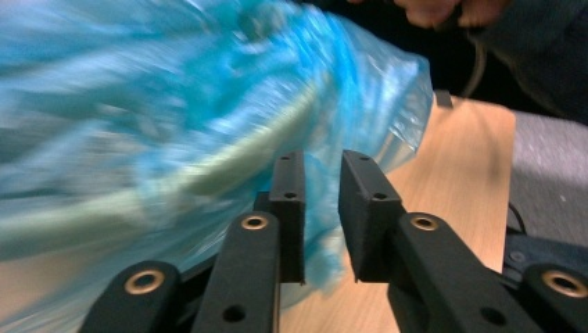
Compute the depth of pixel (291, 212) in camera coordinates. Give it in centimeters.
Depth: 7.7cm.

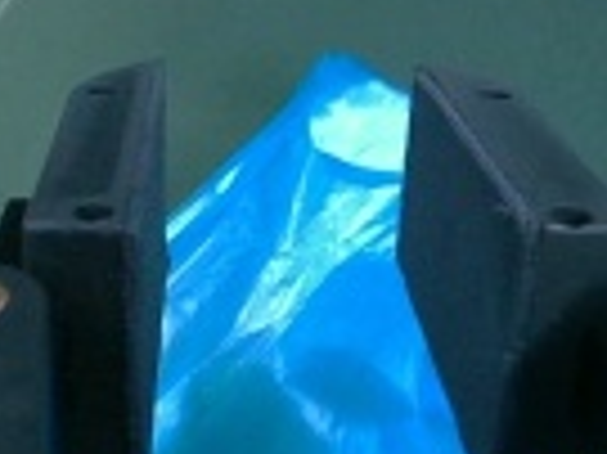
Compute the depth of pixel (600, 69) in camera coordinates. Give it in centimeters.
Depth: 24.2cm.

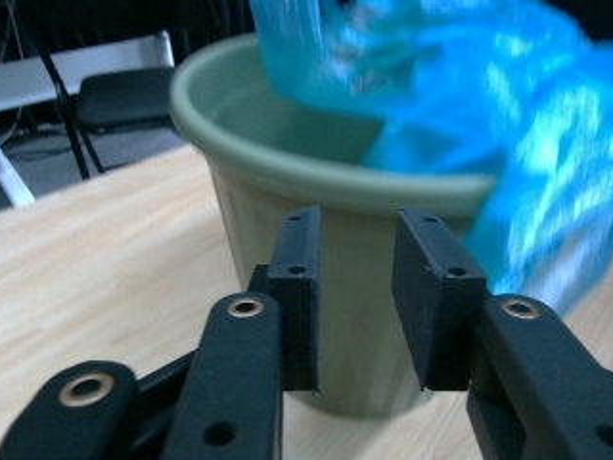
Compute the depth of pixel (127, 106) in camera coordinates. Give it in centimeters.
Depth: 110.6cm.

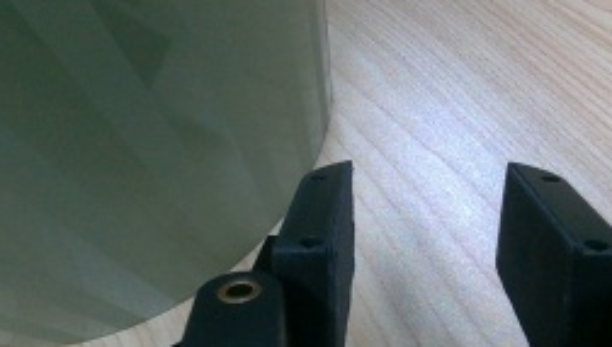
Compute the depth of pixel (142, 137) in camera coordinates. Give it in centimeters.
Depth: 10.3cm.

